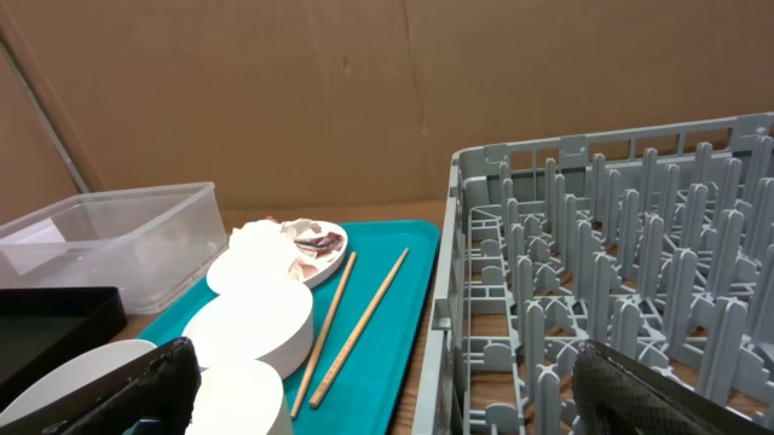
how much further does the gripper need to advance to be level with the small white bowl located at column 90, row 366
Answer in m. Number only. Answer: 0.189
wrist view, how much up or down to line the jaws with the small white bowl located at column 90, row 366? Answer in m. Number only. Count up as positive. Answer: -0.199
Relative to where the hand is now, is the small white bowl located at column 90, row 366 left or right? Answer: left
